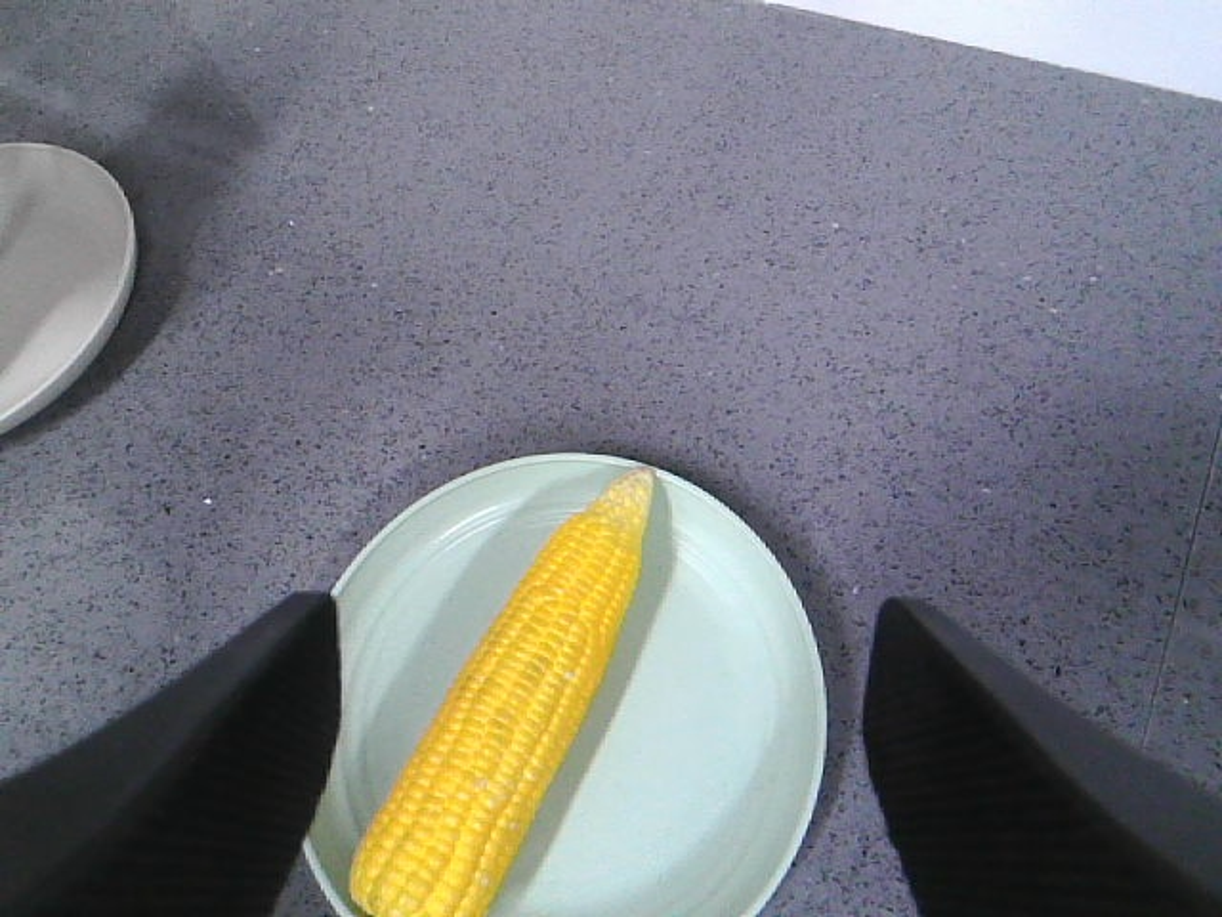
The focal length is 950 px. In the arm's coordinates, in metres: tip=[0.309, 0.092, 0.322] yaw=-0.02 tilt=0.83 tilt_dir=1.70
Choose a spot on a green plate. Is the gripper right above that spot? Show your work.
Green plate: at (676, 810)
Where the gripper would land: (701, 811)
Offset right in the image ≈ -0.009 m
Offset up in the image ≈ 0.000 m
Image right, in the arm's axes = (cos(yaw), sin(yaw)) = (cos(-0.02), sin(-0.02)) = (1.000, -0.020)
Image up, in the arm's axes = (-sin(yaw), cos(yaw)) = (0.020, 1.000)
Move = offset right × image right + offset up × image up = -0.009 × (1.000, -0.020) + 0.000 × (0.020, 1.000) = (-0.009, 0.000) m
Goal = tip + move = (0.309, 0.092) + (-0.009, 0.000) = (0.300, 0.092) m
Length of the move = √((-0.009)² + 0.000²) = 0.009 m
Lined up (within 0.02 m)? 0.009 < 0.02, so yes
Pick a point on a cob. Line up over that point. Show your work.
Cob: at (447, 831)
Where the gripper would land: (701, 811)
Offset right in the image ≈ -0.079 m
Offset up in the image ≈ -0.010 m
Image right, in the arm's axes = (cos(yaw), sin(yaw)) = (cos(-0.02), sin(-0.02)) = (1.000, -0.020)
Image up, in the arm's axes = (-sin(yaw), cos(yaw)) = (0.020, 1.000)
Move = offset right × image right + offset up × image up = -0.079 × (1.000, -0.020) + (-0.010) × (0.020, 1.000) = (-0.079, -0.008) m
Goal = tip + move = (0.309, 0.092) + (-0.079, -0.008) = (0.230, 0.084) m
Length of the move = √((-0.079)² + (-0.008)²) = 0.079 m
Lined up before moving (within 0.02 m)? 0.079 ≥ 0.02, so no
